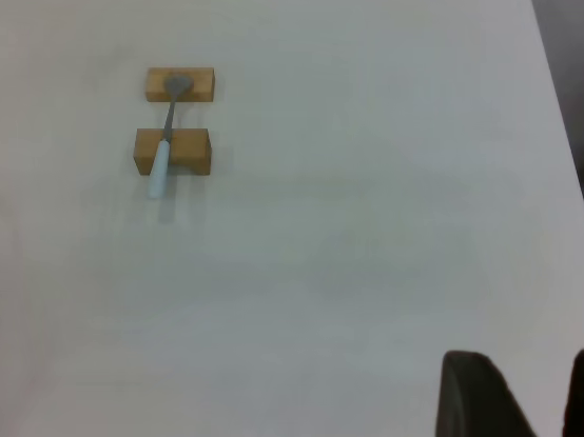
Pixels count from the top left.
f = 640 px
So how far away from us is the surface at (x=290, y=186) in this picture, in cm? Close to 55.8cm.
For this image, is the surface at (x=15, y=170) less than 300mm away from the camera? no
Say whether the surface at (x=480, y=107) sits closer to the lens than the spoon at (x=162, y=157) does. no
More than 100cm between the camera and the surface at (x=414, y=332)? no
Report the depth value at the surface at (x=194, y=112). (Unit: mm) 599mm or so.
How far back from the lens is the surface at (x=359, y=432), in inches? The camera is 17.9in from the surface at (x=359, y=432).
